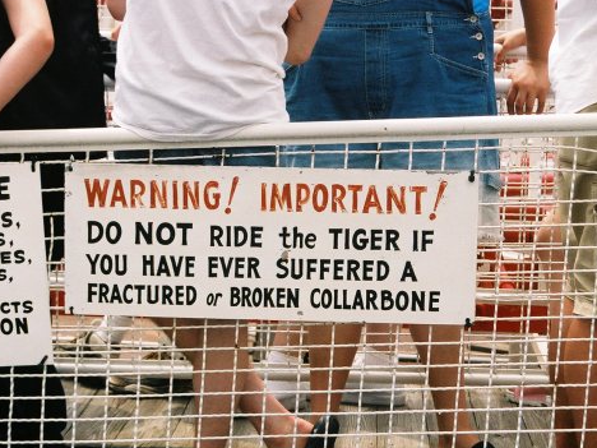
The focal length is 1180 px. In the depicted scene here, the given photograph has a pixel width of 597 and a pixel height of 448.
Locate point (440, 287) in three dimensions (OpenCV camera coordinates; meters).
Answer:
(0.31, 0.14, 2.59)

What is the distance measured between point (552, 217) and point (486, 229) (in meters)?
0.47

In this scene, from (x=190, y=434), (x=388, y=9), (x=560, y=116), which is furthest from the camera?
(x=190, y=434)

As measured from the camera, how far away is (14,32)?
9.41ft

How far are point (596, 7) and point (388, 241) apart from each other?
84 cm

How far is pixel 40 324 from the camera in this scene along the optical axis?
8.82 feet

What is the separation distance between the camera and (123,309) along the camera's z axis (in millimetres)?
2619

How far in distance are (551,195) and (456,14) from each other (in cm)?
60

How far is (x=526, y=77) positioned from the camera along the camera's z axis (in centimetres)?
324

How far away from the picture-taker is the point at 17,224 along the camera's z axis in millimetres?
2619

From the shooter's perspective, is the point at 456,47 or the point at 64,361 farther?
the point at 64,361

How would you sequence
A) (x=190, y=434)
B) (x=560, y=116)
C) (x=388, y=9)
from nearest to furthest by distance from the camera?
(x=560, y=116) → (x=388, y=9) → (x=190, y=434)

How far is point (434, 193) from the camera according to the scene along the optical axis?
8.35 feet

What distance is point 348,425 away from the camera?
12.9 ft

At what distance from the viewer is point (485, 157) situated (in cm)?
292

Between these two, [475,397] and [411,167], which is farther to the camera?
[475,397]

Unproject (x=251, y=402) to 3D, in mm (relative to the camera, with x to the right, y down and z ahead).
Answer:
(-119, 457, 3016)

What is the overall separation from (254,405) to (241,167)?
0.76 metres

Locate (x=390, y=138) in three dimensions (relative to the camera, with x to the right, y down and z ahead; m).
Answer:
(0.20, -0.18, 2.53)

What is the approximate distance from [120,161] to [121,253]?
20 centimetres

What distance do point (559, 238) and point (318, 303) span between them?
0.97m

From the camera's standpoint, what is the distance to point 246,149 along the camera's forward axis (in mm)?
2741
